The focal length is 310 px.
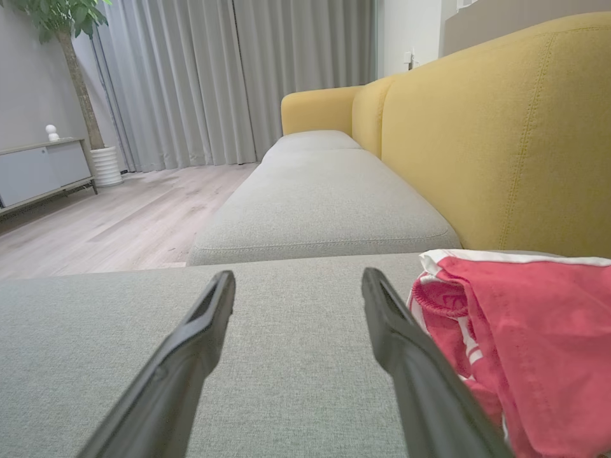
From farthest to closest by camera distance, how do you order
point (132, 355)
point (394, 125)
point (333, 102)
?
point (333, 102) → point (394, 125) → point (132, 355)

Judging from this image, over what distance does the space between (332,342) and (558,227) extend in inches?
18.80

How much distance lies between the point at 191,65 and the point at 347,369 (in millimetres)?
3765

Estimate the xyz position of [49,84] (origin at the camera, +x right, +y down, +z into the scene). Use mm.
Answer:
(-2224, -1257, 2680)

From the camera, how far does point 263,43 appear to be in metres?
3.24

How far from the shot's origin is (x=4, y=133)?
2.24 m

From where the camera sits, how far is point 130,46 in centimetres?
327.5

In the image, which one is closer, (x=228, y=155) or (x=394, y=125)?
(x=394, y=125)

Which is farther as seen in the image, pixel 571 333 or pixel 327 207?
pixel 327 207

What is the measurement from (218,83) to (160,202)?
5.643 ft

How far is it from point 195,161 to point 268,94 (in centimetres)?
111.7

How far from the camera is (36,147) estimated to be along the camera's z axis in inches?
84.70

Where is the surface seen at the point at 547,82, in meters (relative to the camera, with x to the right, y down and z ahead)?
(0.347, -0.211, 0.469)

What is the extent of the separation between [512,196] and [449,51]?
4.180 feet

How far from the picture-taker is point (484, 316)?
0.603ft

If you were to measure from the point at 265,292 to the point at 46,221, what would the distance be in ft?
8.00

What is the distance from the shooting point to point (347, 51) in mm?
3238

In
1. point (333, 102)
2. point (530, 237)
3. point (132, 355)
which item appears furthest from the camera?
point (333, 102)

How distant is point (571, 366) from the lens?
16.9 cm

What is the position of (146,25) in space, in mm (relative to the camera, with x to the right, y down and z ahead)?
(-1598, -2046, 3212)

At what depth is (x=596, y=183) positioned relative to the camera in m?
0.49

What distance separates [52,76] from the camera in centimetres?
271.8

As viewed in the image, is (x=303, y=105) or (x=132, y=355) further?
(x=303, y=105)
